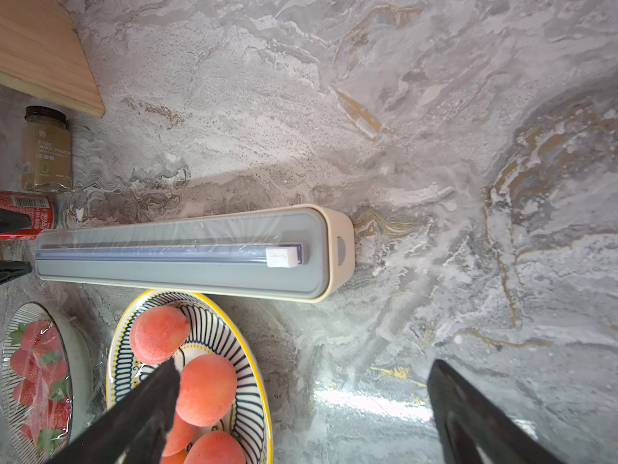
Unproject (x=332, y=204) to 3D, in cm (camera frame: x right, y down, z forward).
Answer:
(1.9, -2.0, 20.8)

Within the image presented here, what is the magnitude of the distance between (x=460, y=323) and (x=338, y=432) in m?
0.122

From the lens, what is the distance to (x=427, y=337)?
0.590 feet

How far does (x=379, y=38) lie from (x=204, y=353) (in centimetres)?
29.5

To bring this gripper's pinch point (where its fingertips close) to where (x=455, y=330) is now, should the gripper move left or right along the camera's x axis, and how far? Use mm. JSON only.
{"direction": "right", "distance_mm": 98}

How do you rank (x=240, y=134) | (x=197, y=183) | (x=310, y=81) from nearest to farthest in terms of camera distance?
(x=310, y=81), (x=240, y=134), (x=197, y=183)

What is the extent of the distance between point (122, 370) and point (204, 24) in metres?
0.355

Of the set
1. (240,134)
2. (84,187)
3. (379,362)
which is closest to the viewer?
(379,362)

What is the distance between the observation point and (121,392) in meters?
0.275

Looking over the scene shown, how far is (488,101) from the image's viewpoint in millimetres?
167

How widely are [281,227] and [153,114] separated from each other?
0.254 meters

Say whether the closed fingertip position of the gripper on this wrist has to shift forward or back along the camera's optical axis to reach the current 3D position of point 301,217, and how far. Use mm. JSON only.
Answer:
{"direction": "forward", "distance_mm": 56}

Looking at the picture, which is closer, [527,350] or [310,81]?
[527,350]

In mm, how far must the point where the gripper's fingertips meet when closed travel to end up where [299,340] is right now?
129

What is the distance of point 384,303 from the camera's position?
19.1 cm

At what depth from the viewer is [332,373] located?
207mm

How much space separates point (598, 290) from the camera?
14.7cm

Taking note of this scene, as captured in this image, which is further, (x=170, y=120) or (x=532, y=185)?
(x=170, y=120)

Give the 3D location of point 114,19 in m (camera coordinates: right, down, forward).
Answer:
(-0.261, -0.265, 0.334)

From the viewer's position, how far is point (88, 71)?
1.145 feet

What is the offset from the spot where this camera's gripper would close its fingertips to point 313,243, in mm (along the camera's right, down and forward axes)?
(5, -43, 53)

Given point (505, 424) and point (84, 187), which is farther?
point (84, 187)

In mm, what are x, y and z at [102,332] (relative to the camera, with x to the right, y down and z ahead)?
(-274, 124, 336)

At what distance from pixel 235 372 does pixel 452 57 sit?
0.285 meters

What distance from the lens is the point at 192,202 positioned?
0.273 m

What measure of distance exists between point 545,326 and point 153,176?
36.5cm

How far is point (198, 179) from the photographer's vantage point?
10.55 inches
